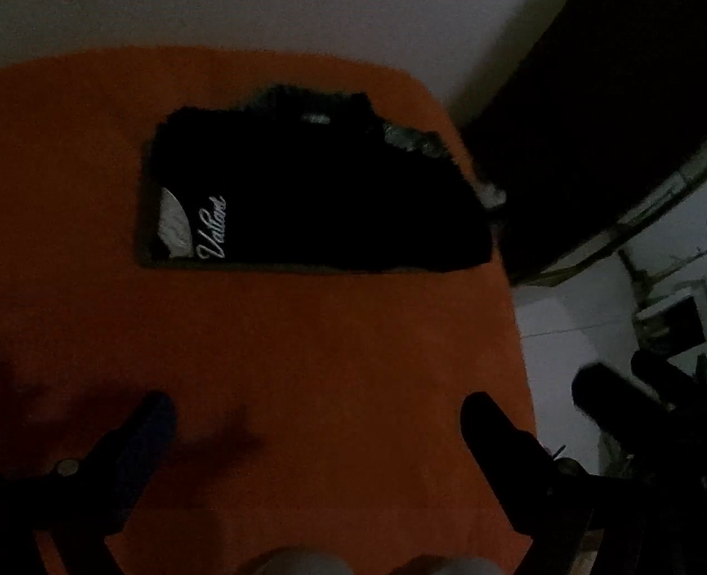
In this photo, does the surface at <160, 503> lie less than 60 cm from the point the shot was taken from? Yes.
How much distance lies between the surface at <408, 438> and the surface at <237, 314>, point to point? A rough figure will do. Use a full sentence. distance from the surface at <408, 438> to the surface at <237, 314> is roughly 28 cm
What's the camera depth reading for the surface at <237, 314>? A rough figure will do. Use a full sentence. The surface at <237, 314> lies at roughly 42 cm from the camera.
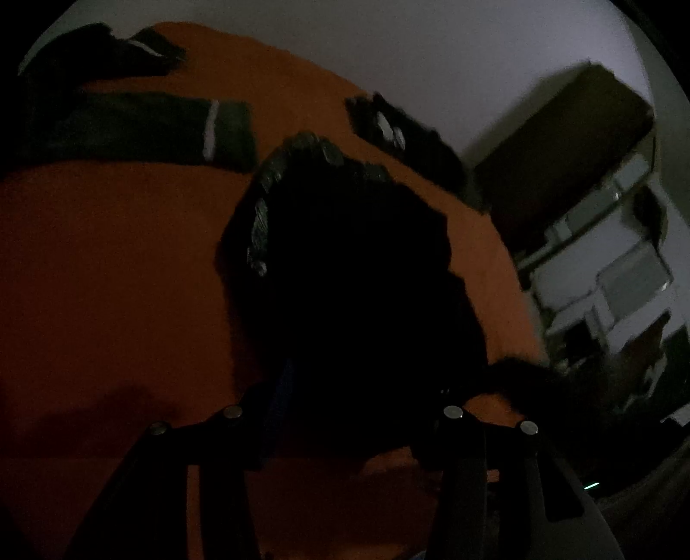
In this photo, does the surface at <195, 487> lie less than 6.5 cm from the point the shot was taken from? No.
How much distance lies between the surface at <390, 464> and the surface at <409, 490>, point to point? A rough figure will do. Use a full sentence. distance from the surface at <390, 464> to the surface at <409, 490> is roughly 5 cm
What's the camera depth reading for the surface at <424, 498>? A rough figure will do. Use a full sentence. The surface at <424, 498> lies at roughly 23 cm from the camera.
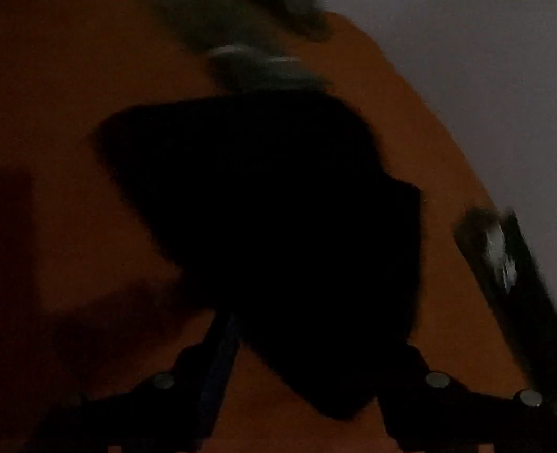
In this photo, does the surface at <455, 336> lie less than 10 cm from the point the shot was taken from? No.
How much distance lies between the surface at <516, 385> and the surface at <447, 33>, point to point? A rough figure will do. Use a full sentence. distance from the surface at <516, 385> to the surface at <447, 33> is roughly 122 cm
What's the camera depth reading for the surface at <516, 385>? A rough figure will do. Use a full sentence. The surface at <516, 385> lies at roughly 34 cm from the camera.
